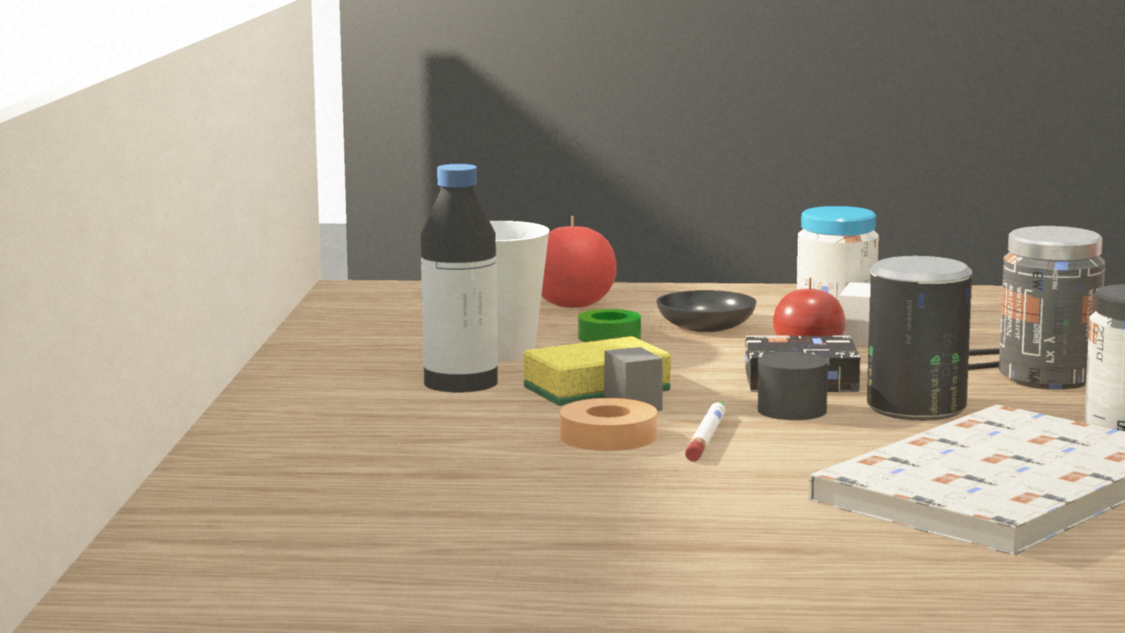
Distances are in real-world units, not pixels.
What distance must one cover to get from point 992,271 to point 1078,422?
2.614 feet

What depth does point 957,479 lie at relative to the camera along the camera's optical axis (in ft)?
4.32

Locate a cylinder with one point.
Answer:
(792,385)

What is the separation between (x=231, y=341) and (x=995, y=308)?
69.5 centimetres

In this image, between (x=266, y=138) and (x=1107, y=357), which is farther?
(x=266, y=138)

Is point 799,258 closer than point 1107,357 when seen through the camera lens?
No

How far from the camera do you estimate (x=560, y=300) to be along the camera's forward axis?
1.85m

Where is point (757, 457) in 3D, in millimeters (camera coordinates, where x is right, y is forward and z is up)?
(135, 1428, -98)

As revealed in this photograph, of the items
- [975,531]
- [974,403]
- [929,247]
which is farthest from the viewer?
[929,247]

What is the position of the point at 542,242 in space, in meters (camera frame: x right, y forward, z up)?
(-0.016, 1.678, 0.061)

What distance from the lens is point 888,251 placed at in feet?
7.30

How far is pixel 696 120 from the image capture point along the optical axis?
2206 millimetres

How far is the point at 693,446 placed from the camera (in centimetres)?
141.7

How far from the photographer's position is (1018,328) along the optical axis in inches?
62.68

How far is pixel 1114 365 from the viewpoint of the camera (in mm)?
1434

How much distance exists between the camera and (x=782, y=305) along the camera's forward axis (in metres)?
1.69

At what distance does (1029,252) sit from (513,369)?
1.369 ft

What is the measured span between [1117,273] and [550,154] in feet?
2.04
